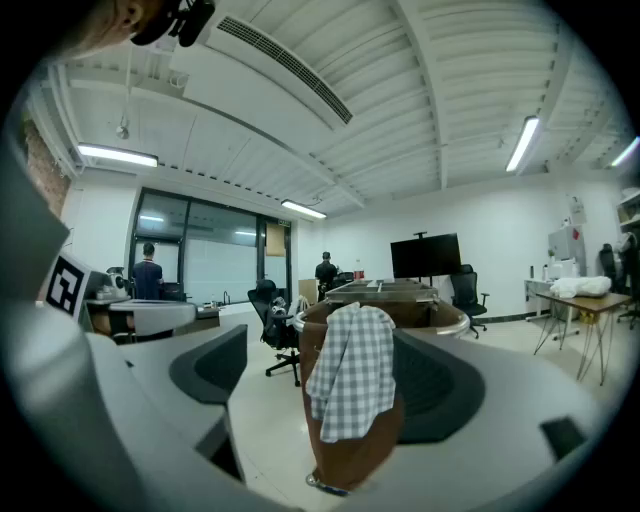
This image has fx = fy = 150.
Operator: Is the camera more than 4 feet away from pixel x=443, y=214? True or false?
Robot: True
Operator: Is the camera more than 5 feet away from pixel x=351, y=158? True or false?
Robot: True
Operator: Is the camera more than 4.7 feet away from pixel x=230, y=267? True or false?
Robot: True
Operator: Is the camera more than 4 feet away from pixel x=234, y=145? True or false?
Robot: True
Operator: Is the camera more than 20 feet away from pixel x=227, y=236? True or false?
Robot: False
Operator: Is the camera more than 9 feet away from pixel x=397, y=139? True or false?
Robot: False
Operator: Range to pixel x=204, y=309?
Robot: 4.9 feet
